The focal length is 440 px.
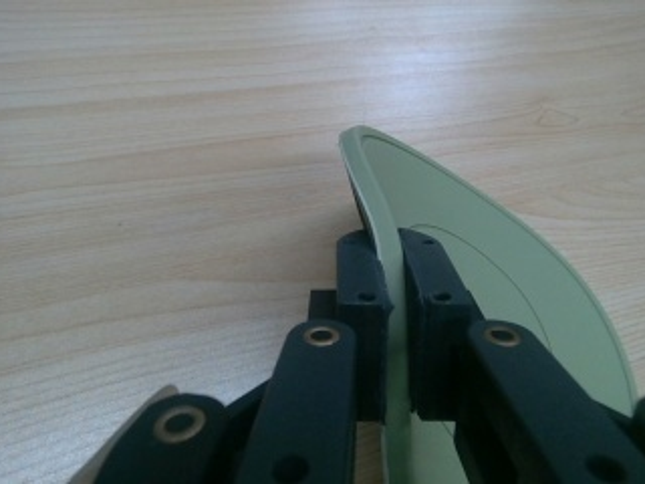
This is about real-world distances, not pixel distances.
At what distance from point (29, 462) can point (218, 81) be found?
0.598 ft

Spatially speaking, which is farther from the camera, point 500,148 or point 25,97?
point 500,148

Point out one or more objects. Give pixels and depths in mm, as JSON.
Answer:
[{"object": "thin green plate", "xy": [504, 273], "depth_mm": 188}]

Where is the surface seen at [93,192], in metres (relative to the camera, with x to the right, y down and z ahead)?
(-0.095, -0.021, 0.185)

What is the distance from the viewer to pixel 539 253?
196 mm

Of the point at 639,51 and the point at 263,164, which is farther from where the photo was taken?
the point at 639,51

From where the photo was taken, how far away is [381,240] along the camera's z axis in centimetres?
10.3

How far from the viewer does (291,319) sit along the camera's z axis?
0.553ft

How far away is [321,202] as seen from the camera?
200 millimetres

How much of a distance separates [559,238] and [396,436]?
0.17 m

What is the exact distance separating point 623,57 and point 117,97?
0.34 metres

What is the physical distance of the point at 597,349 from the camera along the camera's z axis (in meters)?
0.18

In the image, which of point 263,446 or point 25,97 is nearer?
point 263,446

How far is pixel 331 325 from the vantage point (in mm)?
76

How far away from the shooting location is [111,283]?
0.17 metres

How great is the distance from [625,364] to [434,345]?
5.71 inches

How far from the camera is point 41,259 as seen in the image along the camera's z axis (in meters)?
0.17

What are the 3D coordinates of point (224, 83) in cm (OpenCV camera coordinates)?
(-5.1, -8.3, 23.1)
